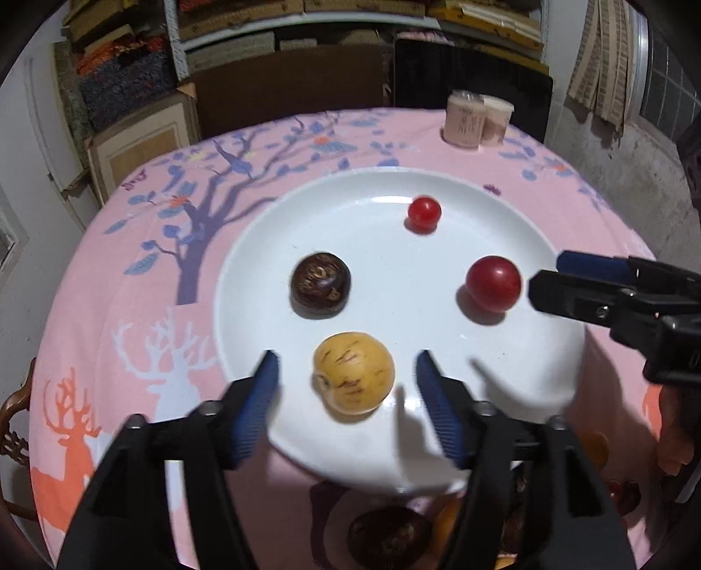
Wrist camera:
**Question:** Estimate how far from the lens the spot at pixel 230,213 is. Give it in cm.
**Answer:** Approximately 26.1 cm.

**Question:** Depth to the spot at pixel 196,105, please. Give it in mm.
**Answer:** Approximately 828 mm.

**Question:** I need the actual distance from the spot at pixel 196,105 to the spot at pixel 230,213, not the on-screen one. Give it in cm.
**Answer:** Approximately 105.4 cm.

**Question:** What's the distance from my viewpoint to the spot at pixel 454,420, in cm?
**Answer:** Approximately 7.2 cm.

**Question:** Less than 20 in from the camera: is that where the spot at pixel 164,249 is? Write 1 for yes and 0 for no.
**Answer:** 1

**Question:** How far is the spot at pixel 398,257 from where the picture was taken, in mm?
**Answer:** Approximately 210 mm.

